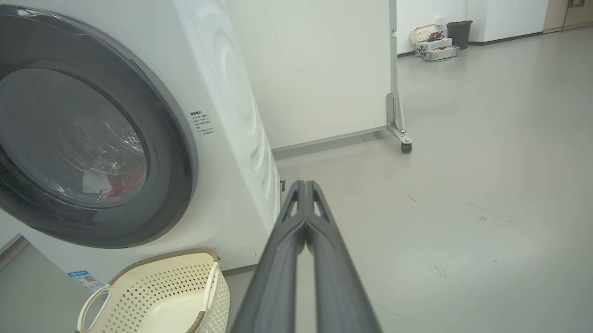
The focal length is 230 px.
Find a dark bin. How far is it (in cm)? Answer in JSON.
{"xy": [460, 33], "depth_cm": 229.2}
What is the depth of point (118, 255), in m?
0.561
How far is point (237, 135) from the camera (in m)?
0.486
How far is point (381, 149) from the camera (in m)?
1.083
